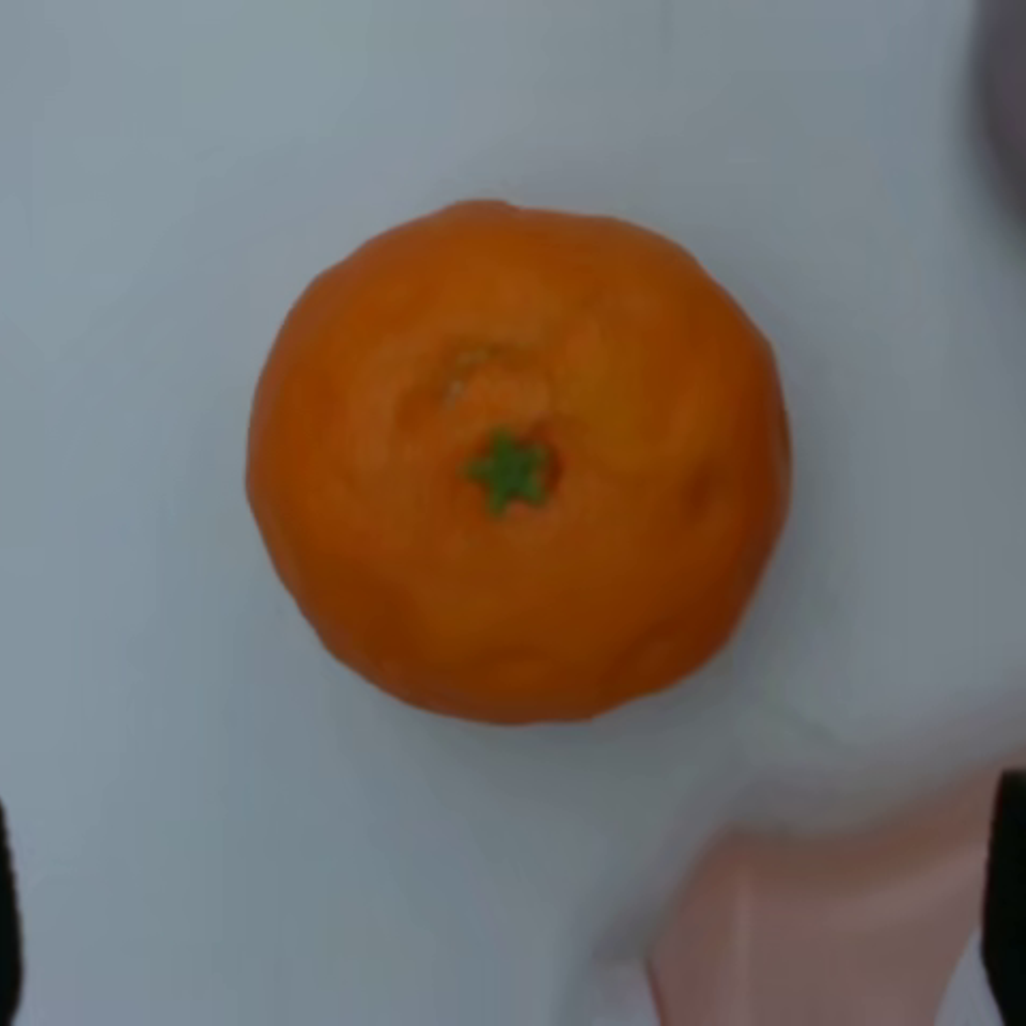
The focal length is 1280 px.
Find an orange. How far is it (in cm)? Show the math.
Pixel: (518, 458)
Edge pixels: (251, 427), (787, 504)
Size in the image = sqrt((787 - 251)**2 + (504 - 427)**2) = 542 px
True size ~ 6.7 cm
Depth = focal length * true size / size in the image = 1280 * 6.7 / 542 = 15.8 cm
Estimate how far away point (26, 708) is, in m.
0.215
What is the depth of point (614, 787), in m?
0.216
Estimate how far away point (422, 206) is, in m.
0.201
